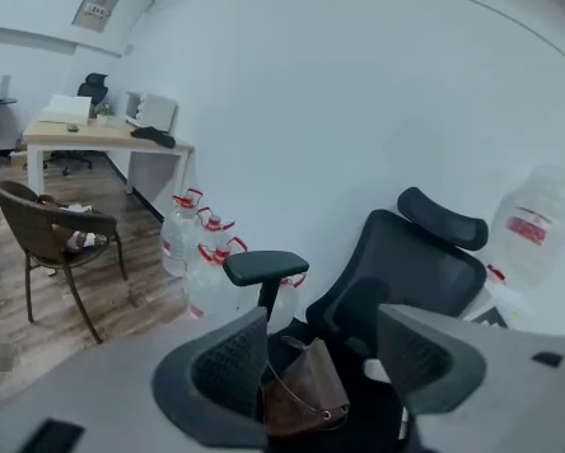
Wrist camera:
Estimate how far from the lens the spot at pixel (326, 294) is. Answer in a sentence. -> The range from the camera to the spot at pixel (326, 294) is 704mm.
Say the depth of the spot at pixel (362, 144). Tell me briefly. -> The depth at the spot at pixel (362, 144) is 744mm.
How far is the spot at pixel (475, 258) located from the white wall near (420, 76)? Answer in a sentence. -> The real-world distance between the spot at pixel (475, 258) and the white wall near (420, 76) is approximately 810mm.
